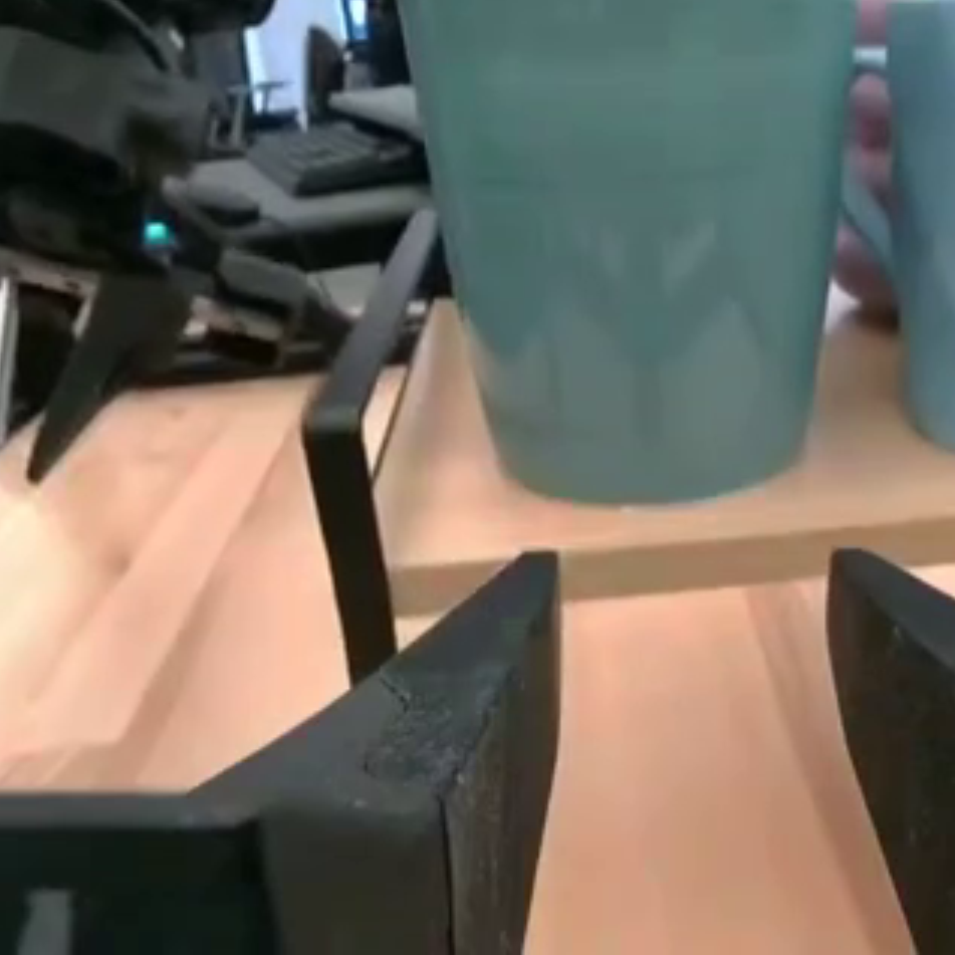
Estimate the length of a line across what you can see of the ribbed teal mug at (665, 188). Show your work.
Actual span ≈ 8.3 cm
Opposite edges: (435, 188), (839, 188)
Apparent span = 839 - 435 = 404 px
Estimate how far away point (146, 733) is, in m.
0.367
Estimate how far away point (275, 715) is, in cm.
37.3
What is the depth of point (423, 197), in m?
1.120
